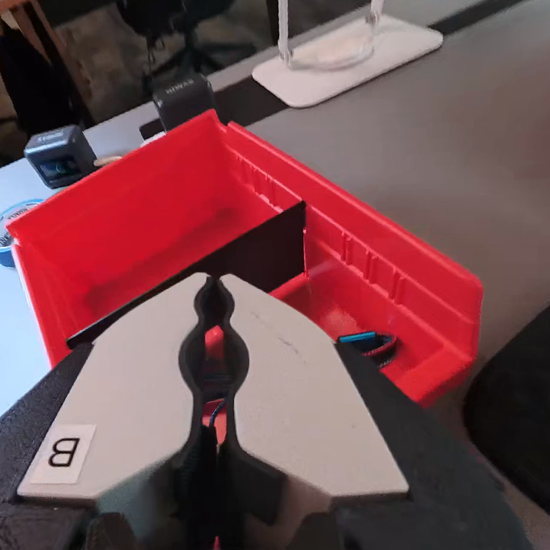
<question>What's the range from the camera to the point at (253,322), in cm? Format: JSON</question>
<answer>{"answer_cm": 10}</answer>
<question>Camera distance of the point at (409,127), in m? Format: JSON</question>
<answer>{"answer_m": 0.49}</answer>
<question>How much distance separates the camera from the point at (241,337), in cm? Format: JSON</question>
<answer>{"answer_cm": 10}</answer>
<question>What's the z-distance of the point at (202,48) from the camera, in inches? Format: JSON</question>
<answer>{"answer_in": 85}</answer>
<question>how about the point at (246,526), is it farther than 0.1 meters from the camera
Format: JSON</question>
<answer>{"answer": true}</answer>
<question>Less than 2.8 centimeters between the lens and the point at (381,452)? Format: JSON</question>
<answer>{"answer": false}</answer>
